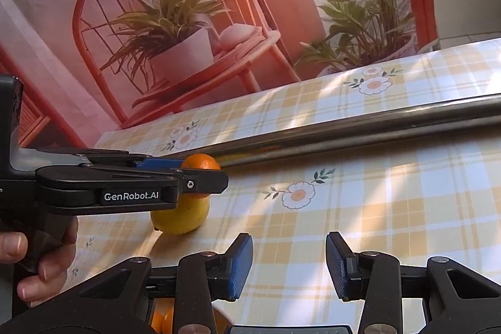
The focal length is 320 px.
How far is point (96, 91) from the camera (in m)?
0.59
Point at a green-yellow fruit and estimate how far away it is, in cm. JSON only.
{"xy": [183, 220], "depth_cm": 27.4}
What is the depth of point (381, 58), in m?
0.82
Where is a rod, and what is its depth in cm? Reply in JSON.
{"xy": [485, 111], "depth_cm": 22.7}
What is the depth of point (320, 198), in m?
0.27
